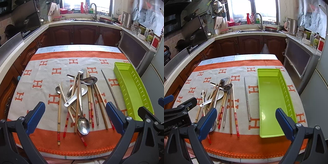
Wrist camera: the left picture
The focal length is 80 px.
**How far from the camera would you say the large steel spoon at column 83, row 125 is in mm? Answer in JSON.**
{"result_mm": 208}

**How far from the camera would you say the fork at column 81, row 73 is in mm? Answer in JSON.**
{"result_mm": 338}

**How far from the camera would you say the white ceramic soup spoon at column 75, row 95 is in mm? Answer in JSON.**
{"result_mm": 278}

**How far from the camera would you say the surface at column 32, row 42 is in mm? Answer in JSON.**
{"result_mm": 514}

**How far from the camera would you say the surface at column 137, row 108 is in mm? Answer in JSON.**
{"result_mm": 257}

**How far from the camera would you say the surface at column 44, row 94 is in mm? Answer in JSON.**
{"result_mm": 283}

